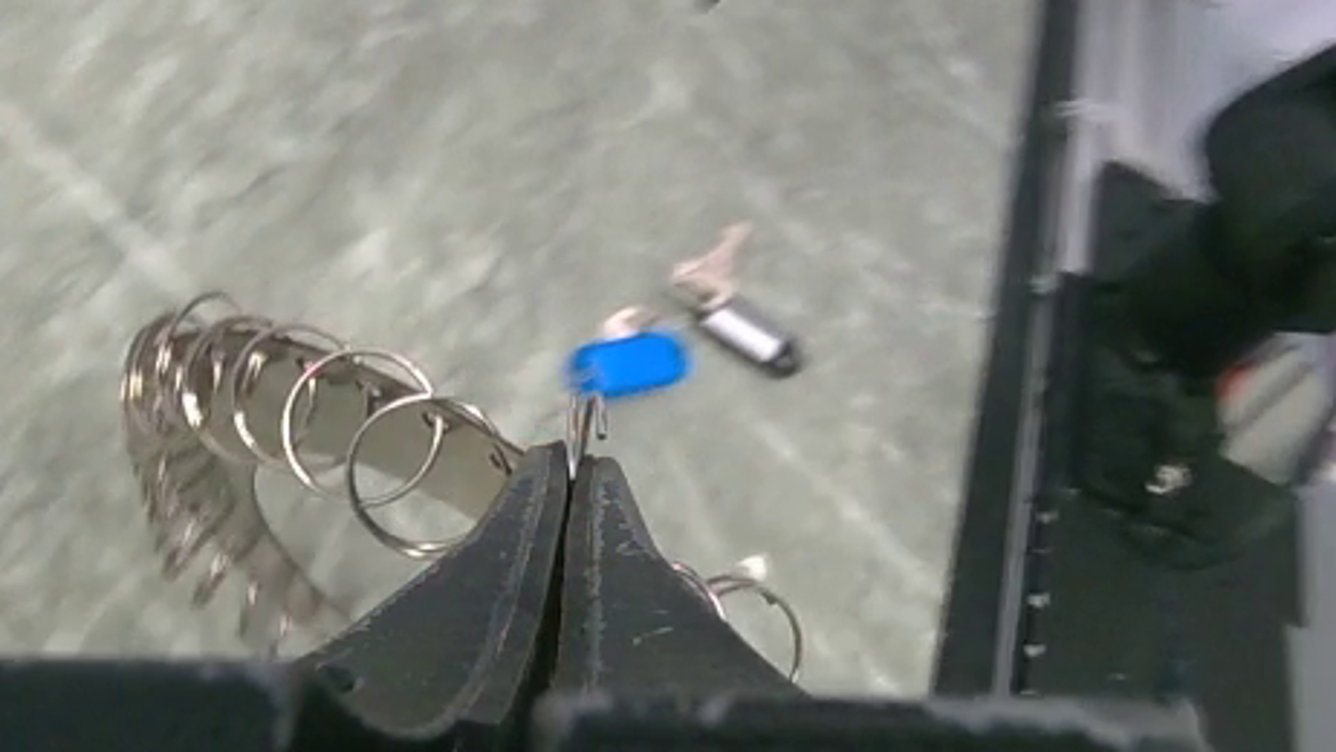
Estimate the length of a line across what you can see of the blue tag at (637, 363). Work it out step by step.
Physical span ≈ 4.7 cm
Edge pixels: (567, 378), (686, 353)
Apparent span = √((686 − 567)² + (378 − 353)²) = 122 px
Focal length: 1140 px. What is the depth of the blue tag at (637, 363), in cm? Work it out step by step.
Depth = focal length × physical span / apparent span = 1140 × 4.7 / 122 = 43.9 cm
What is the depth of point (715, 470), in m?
0.417
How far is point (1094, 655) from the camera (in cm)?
42.4
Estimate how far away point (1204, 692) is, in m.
0.427
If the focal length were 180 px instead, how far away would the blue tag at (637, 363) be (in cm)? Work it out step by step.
Depth = focal length × physical span / apparent span = 180 × 4.7 / 122 = 6.9 cm
